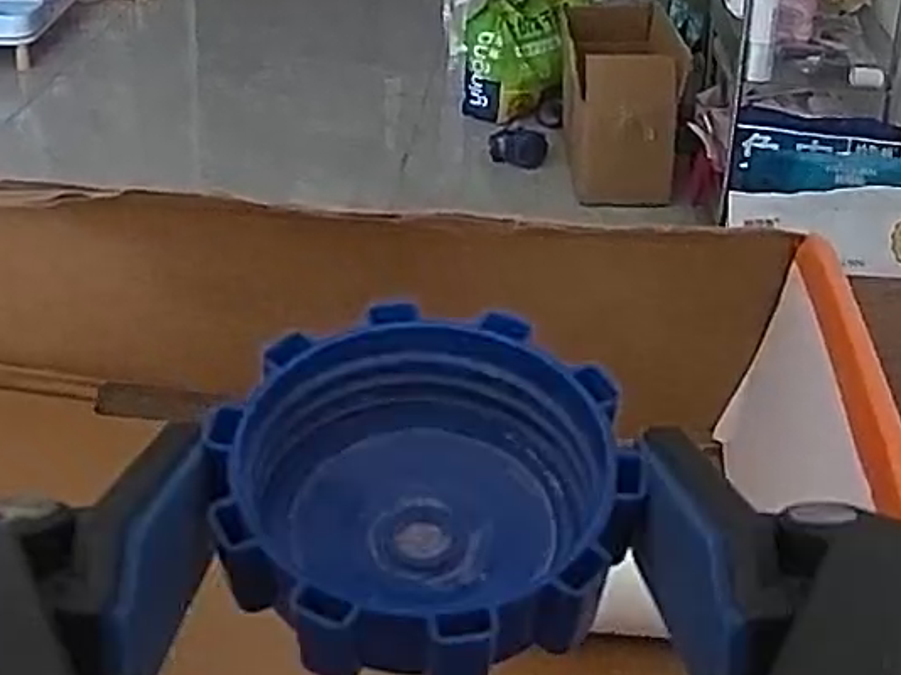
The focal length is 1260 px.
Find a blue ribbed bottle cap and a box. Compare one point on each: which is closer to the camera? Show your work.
Blue ribbed bottle cap: at (426, 490), depth ≈ 14.1 cm
Box: at (623, 56), depth ≈ 204.5 cm
Comparison: 14.1 < 204.5
Answer: blue ribbed bottle cap
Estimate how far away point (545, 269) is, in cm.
31.6
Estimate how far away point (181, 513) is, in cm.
11.9
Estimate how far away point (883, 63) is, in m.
1.829
